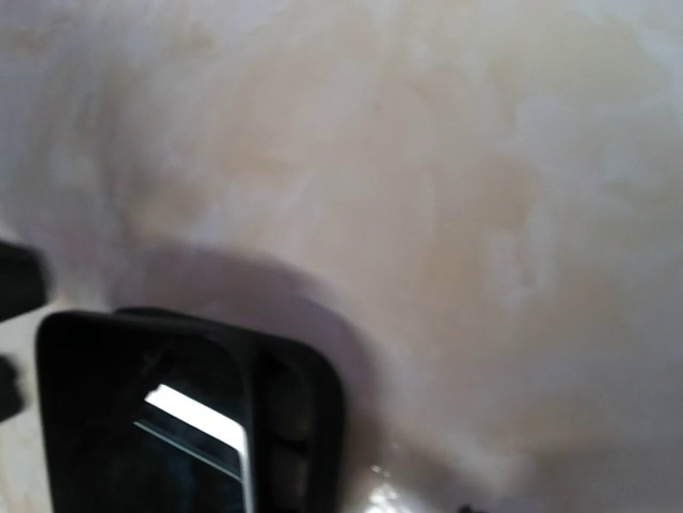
- Of the spot at [649, 312] and the spot at [446, 113], which is a longer way from the camera?
- The spot at [446, 113].
- What's the z-distance of the spot at [298, 37] from the camera? Use inches.
- Around 5.0 inches.
- The spot at [192, 185] and the spot at [464, 406]: which is further from the camera?
- The spot at [192, 185].
- How far does the spot at [41, 472] lie from the point of view of this shot? Use inches.
- Around 7.1 inches.
- Are the camera and the spot at [604, 264] separated by more than 5 inches?
- No.
- Next, the distance between the spot at [649, 312] and the spot at [41, 472]. Use inches.
- Around 8.0 inches.
